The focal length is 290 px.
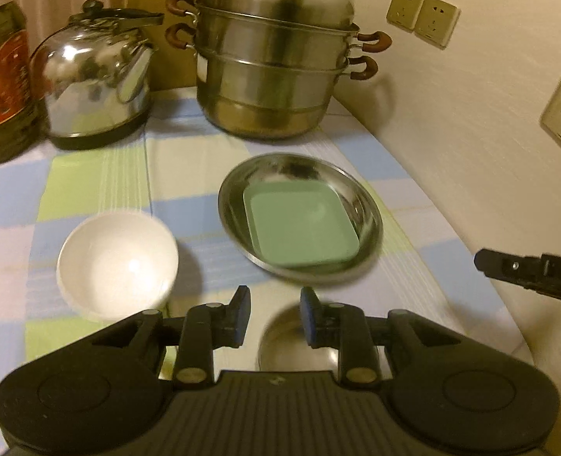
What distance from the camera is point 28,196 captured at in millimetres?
319

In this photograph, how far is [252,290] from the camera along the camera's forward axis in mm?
317

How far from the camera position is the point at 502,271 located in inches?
7.49

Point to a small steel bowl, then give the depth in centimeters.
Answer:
(284, 345), 27.9 centimeters

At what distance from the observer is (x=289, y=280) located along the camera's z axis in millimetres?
334

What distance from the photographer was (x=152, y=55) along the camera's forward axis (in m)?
0.32

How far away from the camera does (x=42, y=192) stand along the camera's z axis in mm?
331

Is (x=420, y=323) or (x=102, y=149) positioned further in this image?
(x=102, y=149)

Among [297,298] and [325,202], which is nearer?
[297,298]

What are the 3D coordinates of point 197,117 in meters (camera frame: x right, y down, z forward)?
(-0.160, -0.212, 0.516)

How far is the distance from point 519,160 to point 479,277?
20.0 cm

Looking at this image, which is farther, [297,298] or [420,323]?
[297,298]

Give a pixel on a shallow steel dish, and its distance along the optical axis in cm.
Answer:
[362,205], 39.5 cm

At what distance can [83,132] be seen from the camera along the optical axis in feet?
1.25

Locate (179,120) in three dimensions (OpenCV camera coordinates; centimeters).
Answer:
(-19.0, -20.3, 49.9)

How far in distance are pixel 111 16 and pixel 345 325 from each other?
1.886 ft

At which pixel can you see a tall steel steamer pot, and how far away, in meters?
[281, 65], 0.382 meters

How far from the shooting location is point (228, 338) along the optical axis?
3.73 inches

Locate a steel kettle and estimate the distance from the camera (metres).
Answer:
(94, 77), 0.337 metres

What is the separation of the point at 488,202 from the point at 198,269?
452 millimetres

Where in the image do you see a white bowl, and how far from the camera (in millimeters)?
(117, 262), 277 millimeters

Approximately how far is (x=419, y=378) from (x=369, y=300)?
294 millimetres

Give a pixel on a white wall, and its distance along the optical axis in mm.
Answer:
(479, 139), 381 mm
